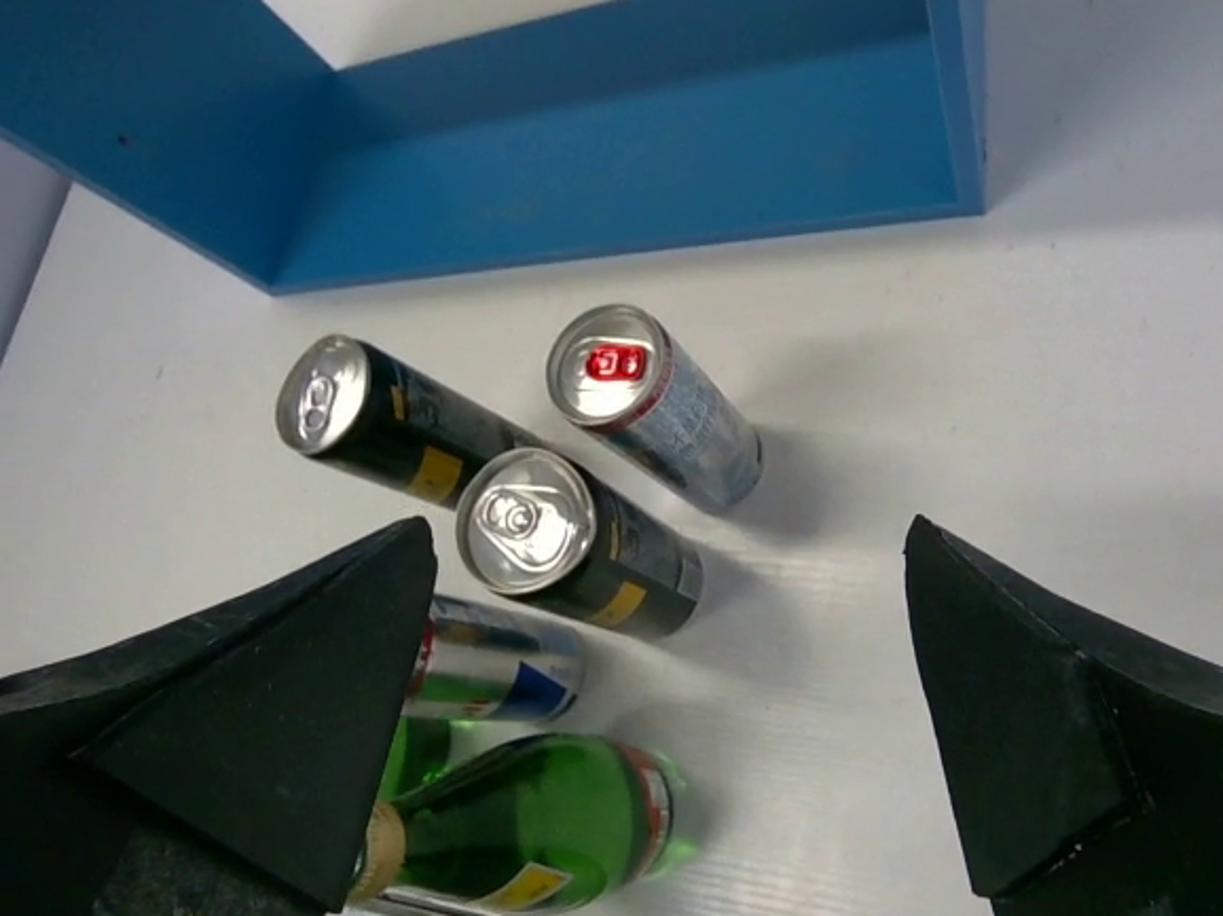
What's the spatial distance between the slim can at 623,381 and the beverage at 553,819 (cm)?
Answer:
16.4 cm
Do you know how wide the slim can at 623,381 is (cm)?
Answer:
4.7 cm
